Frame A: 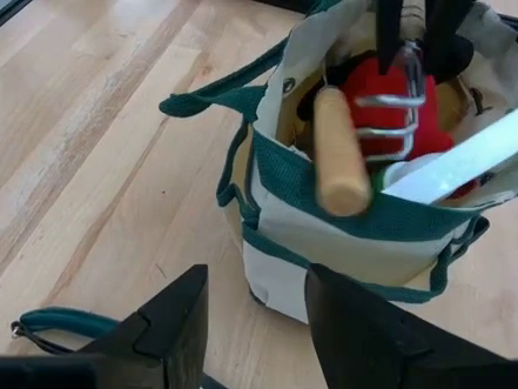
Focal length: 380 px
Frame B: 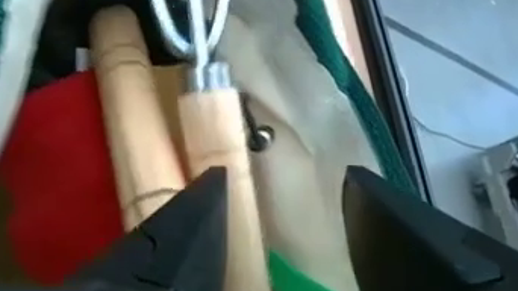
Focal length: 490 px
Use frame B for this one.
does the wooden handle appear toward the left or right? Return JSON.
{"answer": "left"}
